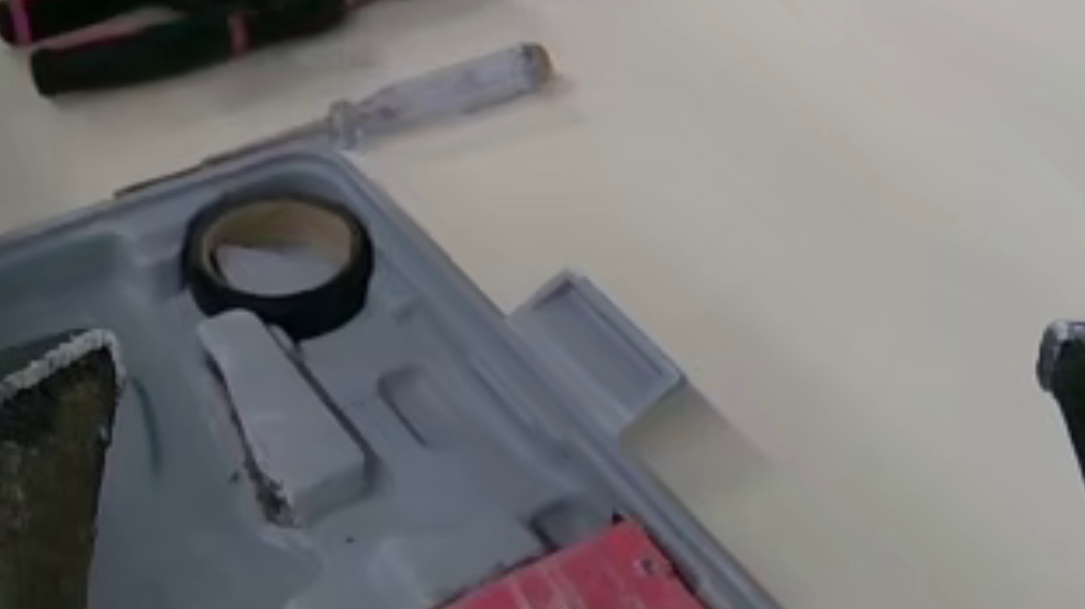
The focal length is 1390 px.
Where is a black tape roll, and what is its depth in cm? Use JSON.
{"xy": [253, 218], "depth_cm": 34.2}
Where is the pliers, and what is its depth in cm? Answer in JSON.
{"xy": [96, 29], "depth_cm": 40.5}
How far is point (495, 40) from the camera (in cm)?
44.0
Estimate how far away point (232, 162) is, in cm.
34.7
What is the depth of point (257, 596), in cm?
26.6
